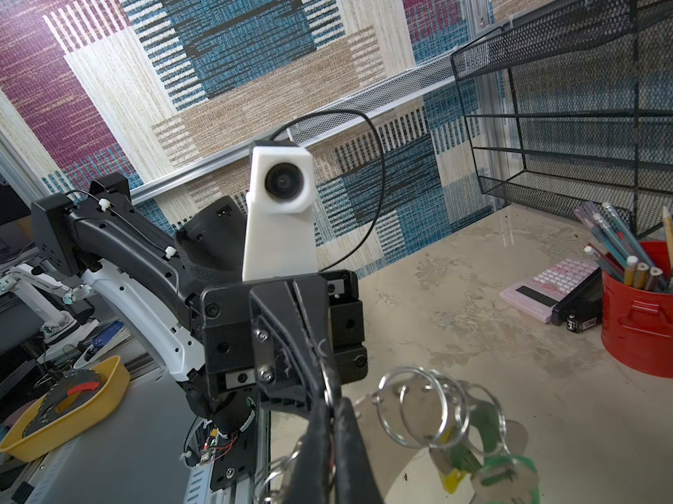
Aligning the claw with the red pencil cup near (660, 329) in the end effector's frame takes 348 millimeters right and 118 millimeters down.
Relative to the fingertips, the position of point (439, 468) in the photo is lower.
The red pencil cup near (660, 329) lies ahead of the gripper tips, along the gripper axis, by 165 millimeters.
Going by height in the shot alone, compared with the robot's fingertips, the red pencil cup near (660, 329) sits higher.
